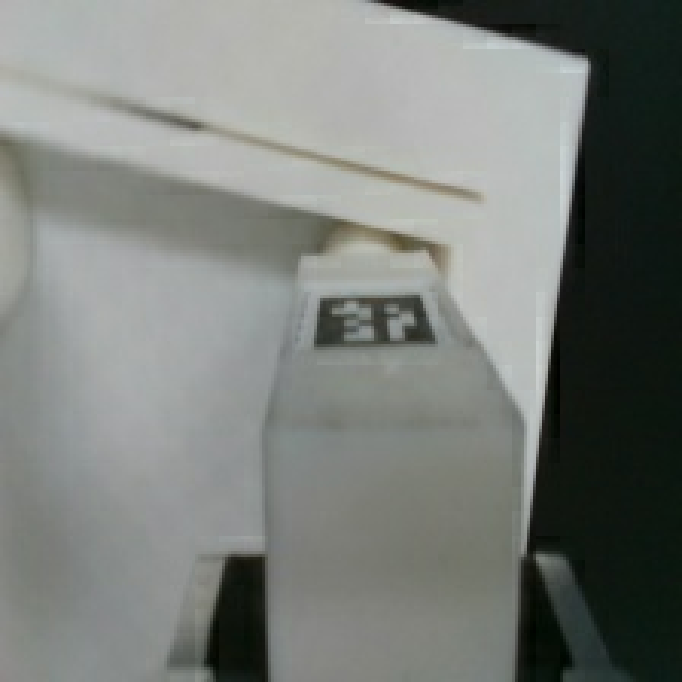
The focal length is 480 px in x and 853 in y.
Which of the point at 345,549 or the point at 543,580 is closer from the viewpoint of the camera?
the point at 345,549

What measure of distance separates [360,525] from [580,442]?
11.3 centimetres

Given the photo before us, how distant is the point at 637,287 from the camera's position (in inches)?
5.72

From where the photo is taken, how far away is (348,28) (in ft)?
0.370

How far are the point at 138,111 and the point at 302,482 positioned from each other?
7.9 cm

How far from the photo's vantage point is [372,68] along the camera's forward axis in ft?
0.373

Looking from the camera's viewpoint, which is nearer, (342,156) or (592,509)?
(342,156)

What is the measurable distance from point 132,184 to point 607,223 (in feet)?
0.462

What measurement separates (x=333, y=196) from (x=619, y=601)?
12.4 cm

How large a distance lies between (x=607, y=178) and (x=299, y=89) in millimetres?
91

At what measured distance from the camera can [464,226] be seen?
4.67 inches

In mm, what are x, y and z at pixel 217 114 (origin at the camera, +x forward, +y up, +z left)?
(116, 30, 31)

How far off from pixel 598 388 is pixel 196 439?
0.127m

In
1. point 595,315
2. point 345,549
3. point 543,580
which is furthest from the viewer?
point 595,315

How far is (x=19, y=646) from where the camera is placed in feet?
0.554

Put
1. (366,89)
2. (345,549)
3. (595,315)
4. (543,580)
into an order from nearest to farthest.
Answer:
1. (345,549)
2. (543,580)
3. (366,89)
4. (595,315)

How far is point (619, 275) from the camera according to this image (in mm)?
145

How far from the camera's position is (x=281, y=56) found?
11.4 centimetres

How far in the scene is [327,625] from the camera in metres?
0.068

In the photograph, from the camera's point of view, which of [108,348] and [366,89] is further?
[108,348]

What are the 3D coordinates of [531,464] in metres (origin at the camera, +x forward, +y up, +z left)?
(0.127, -0.019, -0.049)

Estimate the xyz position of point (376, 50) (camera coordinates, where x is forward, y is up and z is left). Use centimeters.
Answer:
(11.3, 3.8, -0.7)

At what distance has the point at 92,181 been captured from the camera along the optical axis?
144 mm
